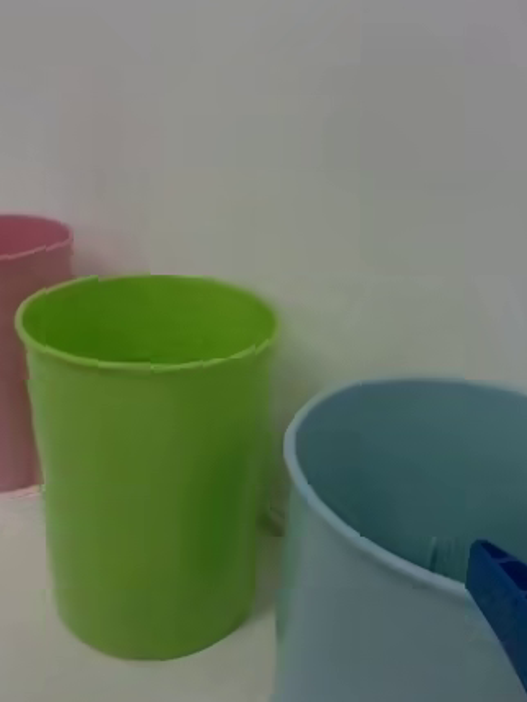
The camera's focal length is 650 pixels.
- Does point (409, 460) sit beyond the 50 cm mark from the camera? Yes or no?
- no
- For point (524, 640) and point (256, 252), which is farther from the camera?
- point (256, 252)
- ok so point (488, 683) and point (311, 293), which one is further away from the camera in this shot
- point (311, 293)
